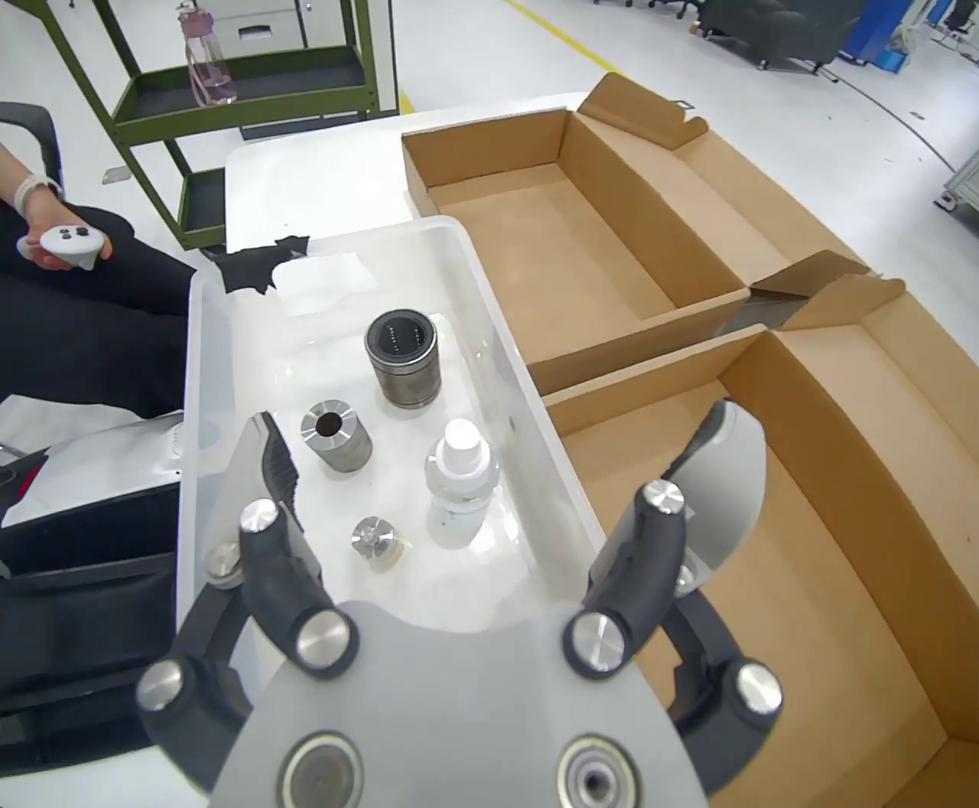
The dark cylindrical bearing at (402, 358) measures 0.05m across.
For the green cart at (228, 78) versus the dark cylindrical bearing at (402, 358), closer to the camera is the dark cylindrical bearing.
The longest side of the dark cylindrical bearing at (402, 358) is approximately 0.08m.
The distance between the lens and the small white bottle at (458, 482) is 0.17m.
